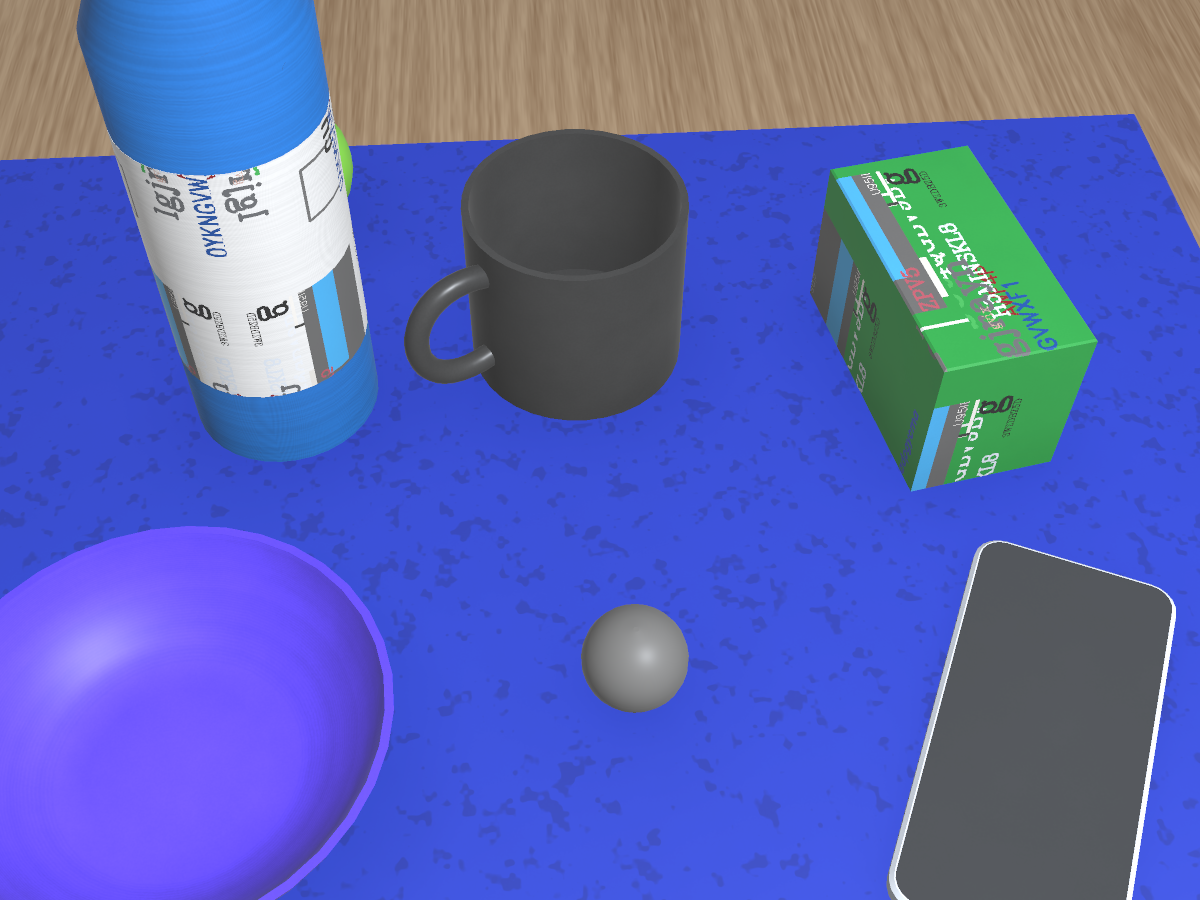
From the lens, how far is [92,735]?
506 millimetres

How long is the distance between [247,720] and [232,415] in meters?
0.13

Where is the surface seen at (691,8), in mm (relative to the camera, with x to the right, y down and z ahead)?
(121, -584, 1911)

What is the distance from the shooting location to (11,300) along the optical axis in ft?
2.12

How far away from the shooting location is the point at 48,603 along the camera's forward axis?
511 millimetres

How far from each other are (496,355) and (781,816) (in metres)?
0.22

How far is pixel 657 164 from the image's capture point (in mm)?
589

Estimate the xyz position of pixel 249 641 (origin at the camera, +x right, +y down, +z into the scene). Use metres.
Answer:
(-0.127, 0.070, 0.525)

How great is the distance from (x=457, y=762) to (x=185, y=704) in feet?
0.33

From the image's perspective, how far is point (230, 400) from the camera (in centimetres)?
56.3

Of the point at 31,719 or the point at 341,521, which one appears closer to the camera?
the point at 31,719

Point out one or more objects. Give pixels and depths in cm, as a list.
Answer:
- mug [566, 319]: 55.8 cm
- ball [634, 658]: 49.1 cm

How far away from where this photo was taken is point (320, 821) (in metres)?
0.47

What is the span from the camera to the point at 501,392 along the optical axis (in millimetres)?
610

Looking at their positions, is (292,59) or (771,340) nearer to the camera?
(292,59)

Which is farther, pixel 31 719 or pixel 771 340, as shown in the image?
pixel 771 340

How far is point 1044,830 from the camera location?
18.96 inches

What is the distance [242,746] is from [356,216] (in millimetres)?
280
